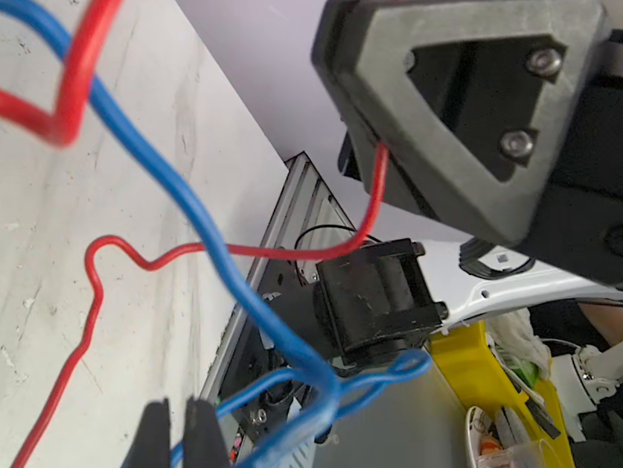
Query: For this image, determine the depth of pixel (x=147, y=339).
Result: 36.5 cm
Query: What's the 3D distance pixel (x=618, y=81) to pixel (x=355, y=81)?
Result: 9.1 cm
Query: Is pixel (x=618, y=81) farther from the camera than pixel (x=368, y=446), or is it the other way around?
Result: pixel (x=368, y=446)
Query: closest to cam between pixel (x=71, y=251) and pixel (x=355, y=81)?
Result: pixel (x=355, y=81)
